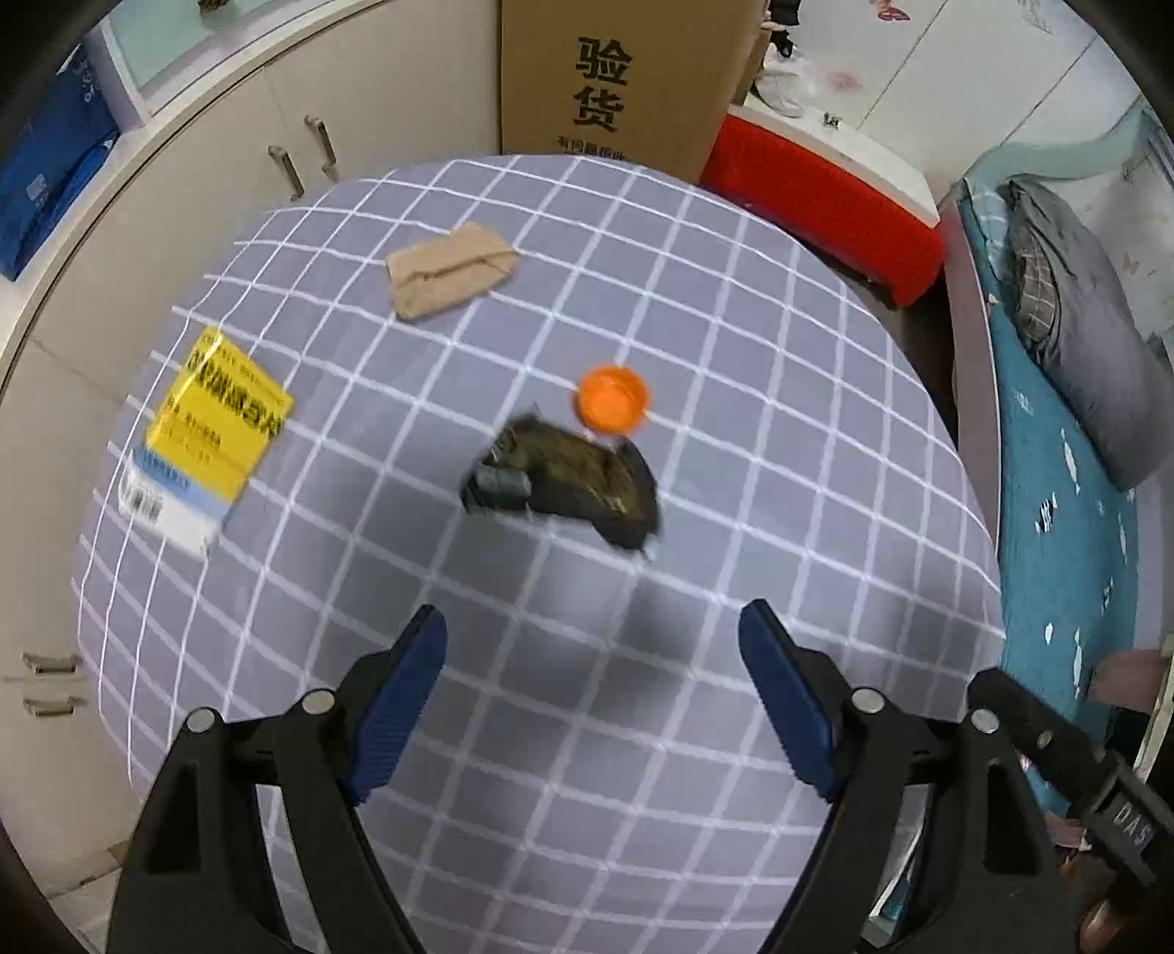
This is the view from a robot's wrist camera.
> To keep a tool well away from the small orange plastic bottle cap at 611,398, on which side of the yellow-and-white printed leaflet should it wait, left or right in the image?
Left.
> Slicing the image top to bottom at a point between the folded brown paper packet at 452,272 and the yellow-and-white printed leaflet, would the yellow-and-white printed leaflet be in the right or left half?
Left.
